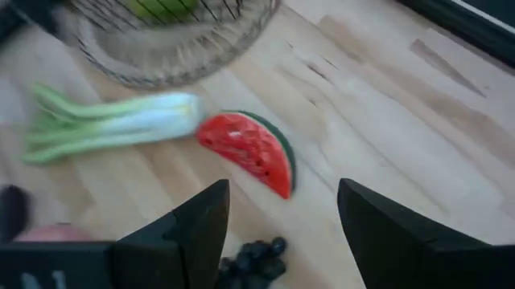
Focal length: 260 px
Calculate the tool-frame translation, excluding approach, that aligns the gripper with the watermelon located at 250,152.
left: 2.4 cm and down: 6.1 cm
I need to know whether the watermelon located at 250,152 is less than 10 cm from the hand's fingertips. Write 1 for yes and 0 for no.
0
